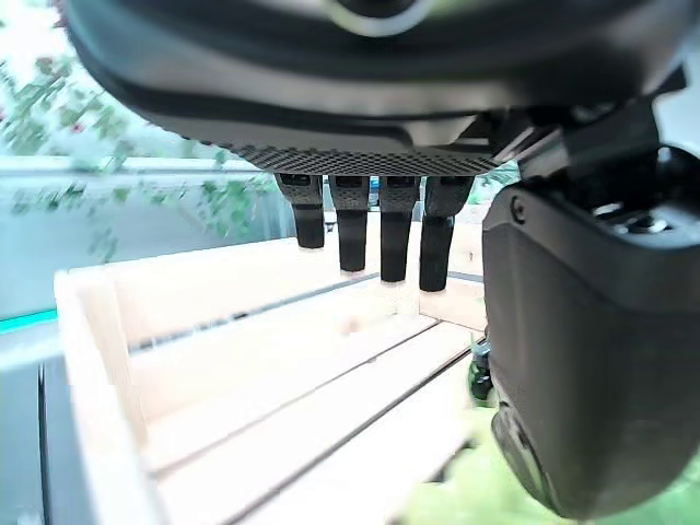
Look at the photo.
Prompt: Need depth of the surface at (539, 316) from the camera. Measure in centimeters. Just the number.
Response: 6.9

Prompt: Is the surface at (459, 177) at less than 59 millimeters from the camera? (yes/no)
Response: no

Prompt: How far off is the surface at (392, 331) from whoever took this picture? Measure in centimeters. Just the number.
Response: 38.1

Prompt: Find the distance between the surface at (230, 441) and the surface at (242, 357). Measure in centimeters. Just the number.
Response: 10.7

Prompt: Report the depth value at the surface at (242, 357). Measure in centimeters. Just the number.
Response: 33.2

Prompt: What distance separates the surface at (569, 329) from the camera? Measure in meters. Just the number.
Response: 0.064

